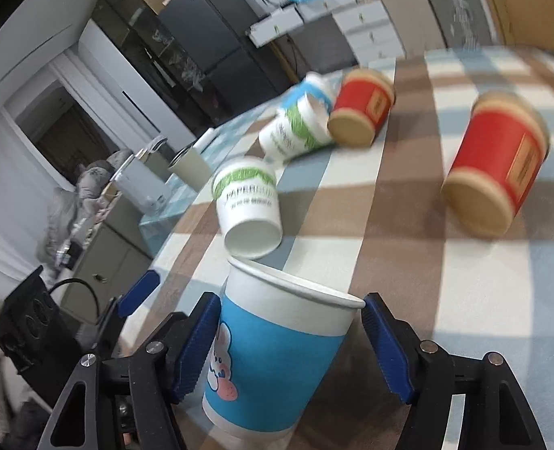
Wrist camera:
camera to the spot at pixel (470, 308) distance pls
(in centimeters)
10.5
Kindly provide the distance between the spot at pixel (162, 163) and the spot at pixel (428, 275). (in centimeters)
128.1
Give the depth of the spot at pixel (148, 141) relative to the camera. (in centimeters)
294.8
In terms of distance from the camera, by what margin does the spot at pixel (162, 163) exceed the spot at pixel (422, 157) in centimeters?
95.9
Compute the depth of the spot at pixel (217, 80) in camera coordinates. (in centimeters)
191.2
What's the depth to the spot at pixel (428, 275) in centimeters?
13.5
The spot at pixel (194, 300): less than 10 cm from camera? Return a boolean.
False
